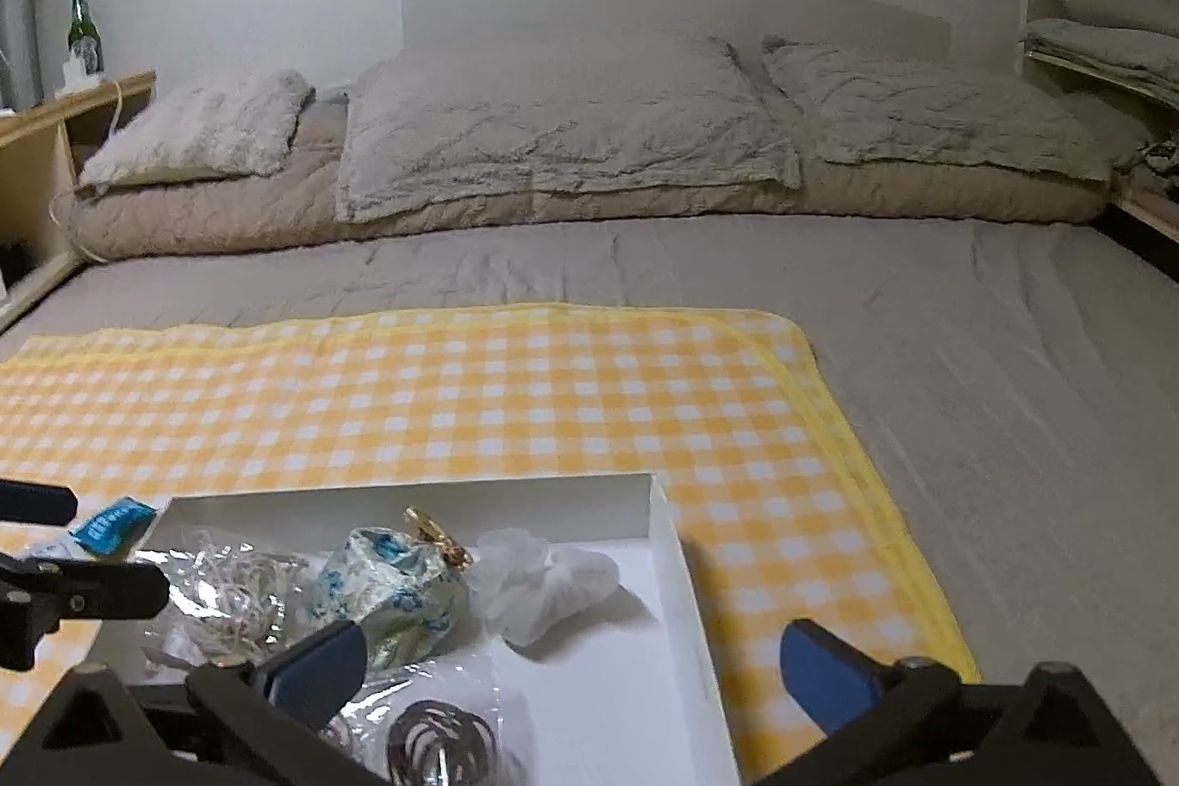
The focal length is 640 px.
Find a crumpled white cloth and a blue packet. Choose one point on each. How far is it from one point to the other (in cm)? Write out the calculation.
Crumpled white cloth: pixel (548, 579), depth: about 32.8 cm
Blue packet: pixel (110, 519), depth: about 39.1 cm
Gap in the image plane: about 34.1 cm
Depth gap = 39.1 - 32.8 = 6.3 cm
Total distance = sqrt(gap in the image plane^2 + depth gap^2) = sqrt(34.1^2 + 6.3^2) = 34.7 cm
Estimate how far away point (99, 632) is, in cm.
26.8
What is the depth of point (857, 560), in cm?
37.8
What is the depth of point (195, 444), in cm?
49.1
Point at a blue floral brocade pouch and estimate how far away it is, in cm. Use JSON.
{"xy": [393, 588], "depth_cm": 31.2}
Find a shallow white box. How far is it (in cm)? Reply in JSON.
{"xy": [686, 583], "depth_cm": 30.7}
